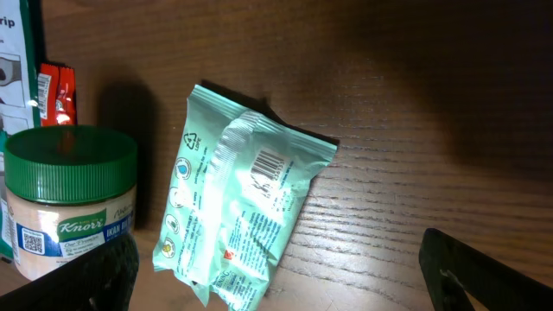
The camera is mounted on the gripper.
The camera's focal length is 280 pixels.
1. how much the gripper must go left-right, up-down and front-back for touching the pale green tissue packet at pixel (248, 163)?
1 cm to the left; 1 cm up; 5 cm forward
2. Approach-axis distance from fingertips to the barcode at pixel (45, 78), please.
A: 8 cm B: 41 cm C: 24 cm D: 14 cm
D
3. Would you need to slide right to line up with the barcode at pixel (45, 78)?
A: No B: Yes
A
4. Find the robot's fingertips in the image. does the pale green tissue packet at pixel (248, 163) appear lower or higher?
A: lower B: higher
B
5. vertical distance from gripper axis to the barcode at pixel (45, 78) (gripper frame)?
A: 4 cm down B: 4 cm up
B
